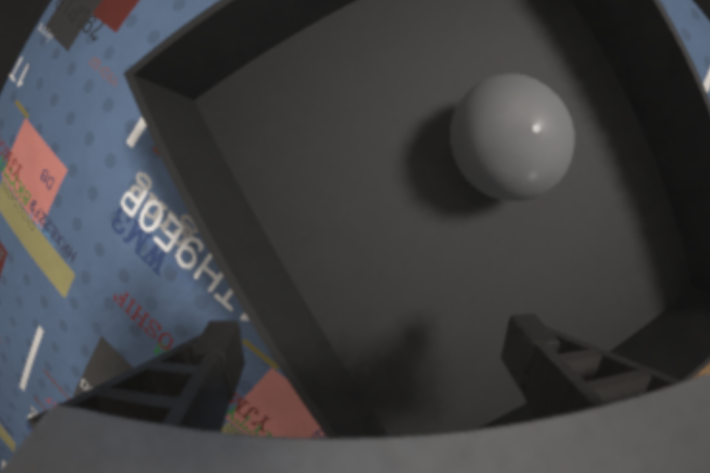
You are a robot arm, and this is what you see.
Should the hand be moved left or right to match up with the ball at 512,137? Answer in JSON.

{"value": "right"}

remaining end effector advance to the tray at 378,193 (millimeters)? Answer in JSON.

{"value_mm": 55}

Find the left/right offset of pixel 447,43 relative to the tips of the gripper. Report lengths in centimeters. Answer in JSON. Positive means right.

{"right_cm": 3.2}

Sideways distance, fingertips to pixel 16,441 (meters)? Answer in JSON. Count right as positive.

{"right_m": -0.273}

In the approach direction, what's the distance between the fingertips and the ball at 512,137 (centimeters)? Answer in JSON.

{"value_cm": 1.4}

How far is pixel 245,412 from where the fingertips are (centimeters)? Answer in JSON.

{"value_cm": 10.2}

